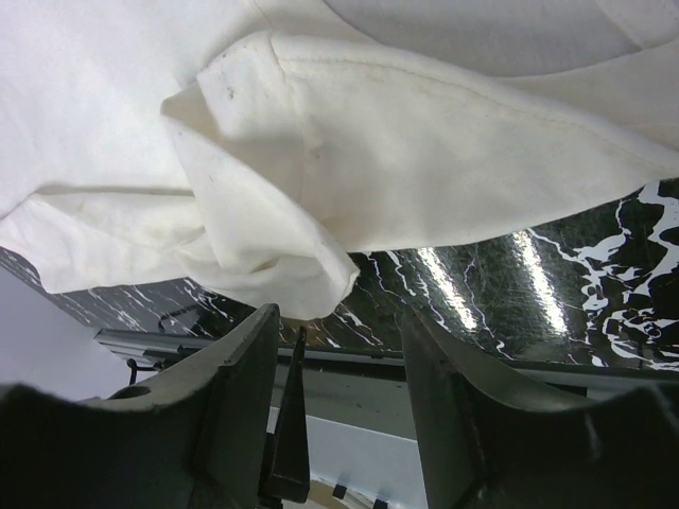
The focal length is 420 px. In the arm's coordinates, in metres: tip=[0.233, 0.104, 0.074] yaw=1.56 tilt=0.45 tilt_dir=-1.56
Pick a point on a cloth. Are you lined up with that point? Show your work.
Cloth: pixel (316, 142)
Going straight down, the gripper lands at: (393, 216)
Error right in the picture ≈ -0.040 m
Error up in the picture ≈ 0.021 m
Picture right, in the arm's axes = (cos(yaw), sin(yaw)) = (cos(1.56), sin(1.56)) = (0.011, 1.000)
Picture up, in the arm's axes = (-sin(yaw), cos(yaw)) = (-1.000, 0.011)
Move = error right × picture right + error up × picture up = -0.040 × (0.011, 1.000) + 0.021 × (-1.000, 0.011) = (-0.021, -0.040) m
New position = tip + move = (0.233, 0.104) + (-0.021, -0.040) = (0.212, 0.064) m
Length of the move = √((-0.021)² + (-0.040)²) = 0.045 m
Lined up (within 0.02 m)? 0.045 ≥ 0.02, so no
